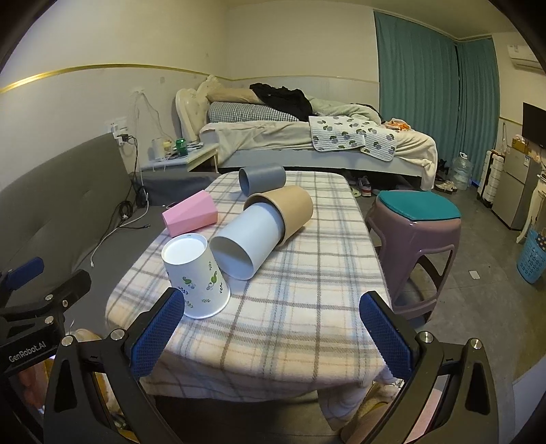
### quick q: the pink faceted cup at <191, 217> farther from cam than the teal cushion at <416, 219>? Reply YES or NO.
NO

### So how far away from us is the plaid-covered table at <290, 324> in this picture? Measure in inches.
8.4 in

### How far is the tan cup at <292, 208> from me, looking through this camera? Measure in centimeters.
30.8 cm

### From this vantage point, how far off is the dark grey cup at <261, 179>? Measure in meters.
0.476 m

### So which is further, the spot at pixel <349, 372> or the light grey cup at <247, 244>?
The light grey cup at <247, 244>

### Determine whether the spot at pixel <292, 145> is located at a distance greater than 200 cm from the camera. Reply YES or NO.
NO

